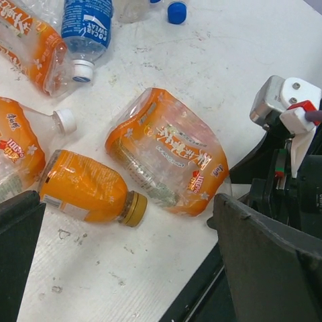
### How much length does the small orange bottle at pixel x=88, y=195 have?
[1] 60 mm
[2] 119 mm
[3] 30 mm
[2]

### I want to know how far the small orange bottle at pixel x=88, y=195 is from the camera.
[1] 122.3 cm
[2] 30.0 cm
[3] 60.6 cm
[2]

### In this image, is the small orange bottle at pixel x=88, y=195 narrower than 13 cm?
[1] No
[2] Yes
[2]

